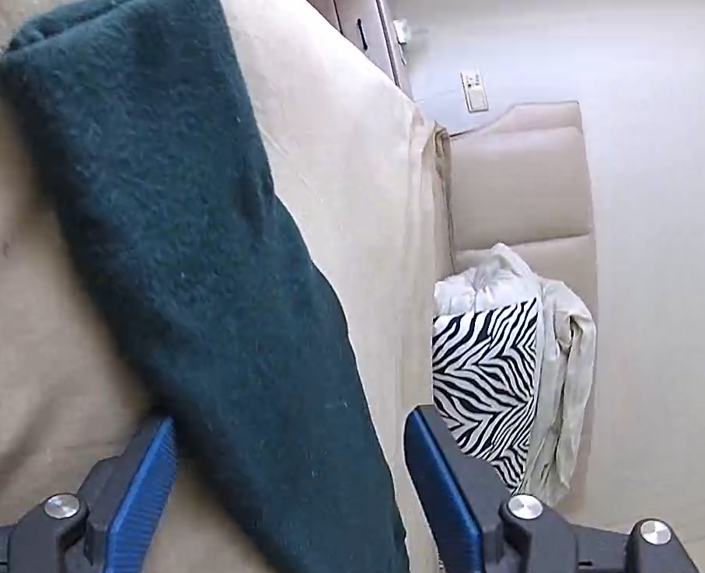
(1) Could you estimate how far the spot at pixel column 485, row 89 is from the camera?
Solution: 1.95m
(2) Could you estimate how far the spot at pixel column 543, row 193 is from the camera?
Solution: 1.85m
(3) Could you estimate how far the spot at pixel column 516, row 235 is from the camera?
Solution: 1.90m
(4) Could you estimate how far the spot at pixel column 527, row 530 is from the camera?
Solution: 0.07m
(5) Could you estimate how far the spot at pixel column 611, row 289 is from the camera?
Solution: 1.99m
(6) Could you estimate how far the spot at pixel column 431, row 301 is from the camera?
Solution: 0.82m
